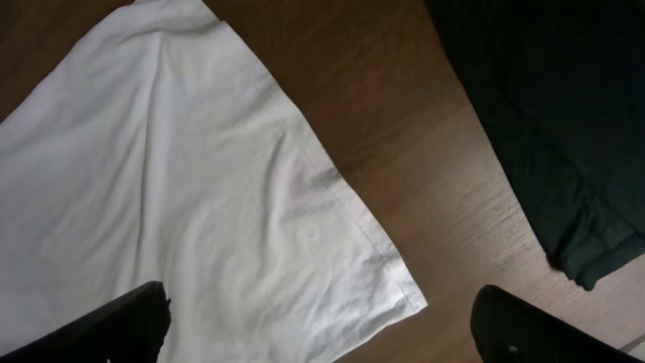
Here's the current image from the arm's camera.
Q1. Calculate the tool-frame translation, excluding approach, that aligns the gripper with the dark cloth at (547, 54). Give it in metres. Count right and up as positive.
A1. [0.225, 0.051]

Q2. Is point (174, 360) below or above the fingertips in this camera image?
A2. below

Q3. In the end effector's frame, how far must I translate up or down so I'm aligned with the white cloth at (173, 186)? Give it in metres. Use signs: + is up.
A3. -0.083

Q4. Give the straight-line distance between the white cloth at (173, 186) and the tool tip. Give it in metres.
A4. 0.310

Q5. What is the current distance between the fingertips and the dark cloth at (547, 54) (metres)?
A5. 0.358

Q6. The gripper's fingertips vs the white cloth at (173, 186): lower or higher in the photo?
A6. lower

